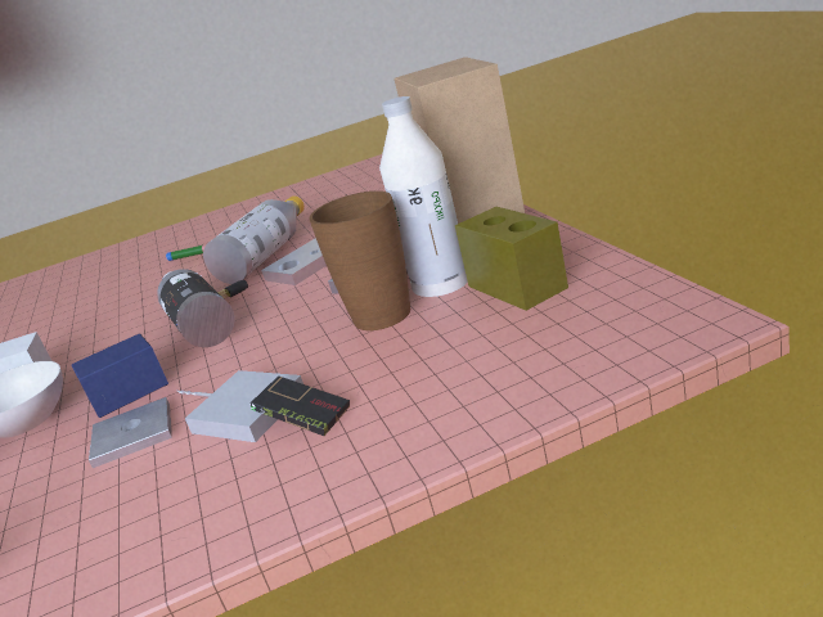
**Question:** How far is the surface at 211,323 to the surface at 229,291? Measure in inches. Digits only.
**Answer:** 5.2

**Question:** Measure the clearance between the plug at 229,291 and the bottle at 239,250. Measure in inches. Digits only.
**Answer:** 0.5

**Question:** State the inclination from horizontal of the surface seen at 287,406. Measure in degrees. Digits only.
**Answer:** 15

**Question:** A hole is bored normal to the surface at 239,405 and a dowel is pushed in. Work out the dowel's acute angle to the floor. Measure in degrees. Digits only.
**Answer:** 90

